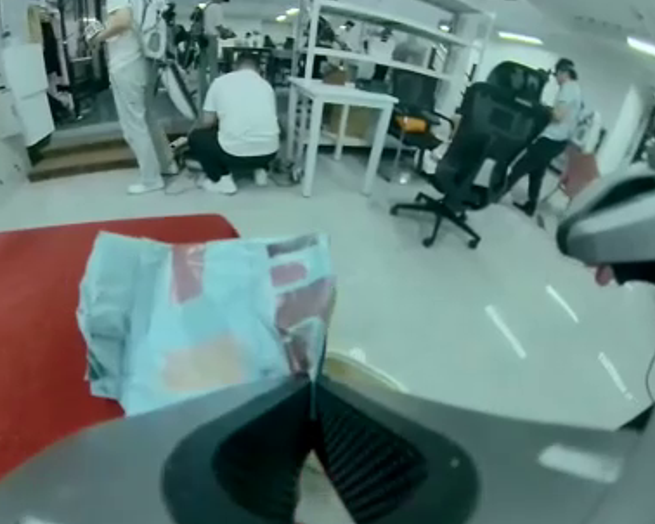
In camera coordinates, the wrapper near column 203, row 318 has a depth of 128 mm.
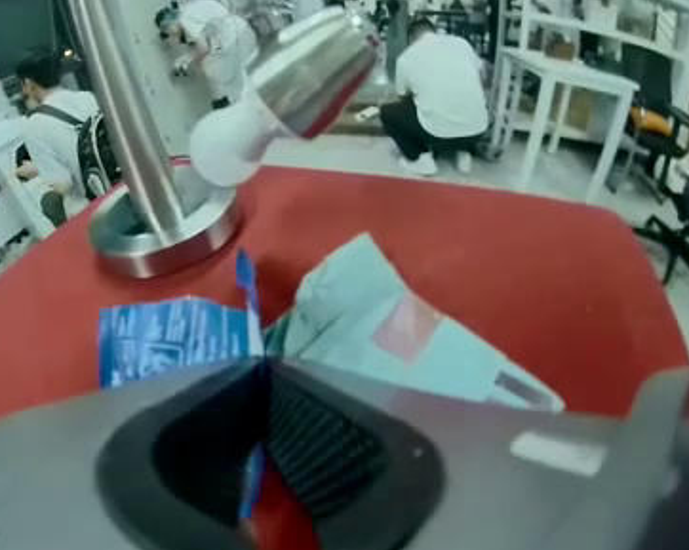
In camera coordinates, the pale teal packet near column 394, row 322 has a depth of 173 mm.
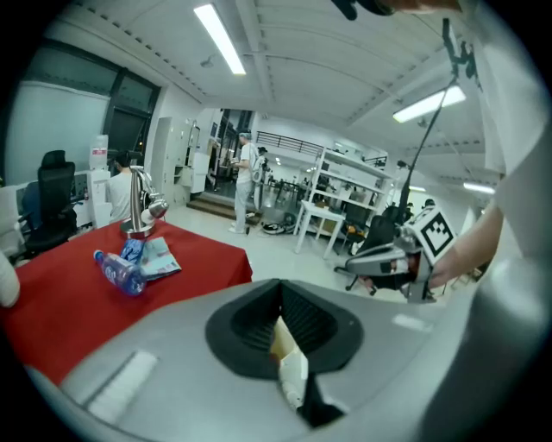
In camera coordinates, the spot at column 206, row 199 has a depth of 2998 mm.
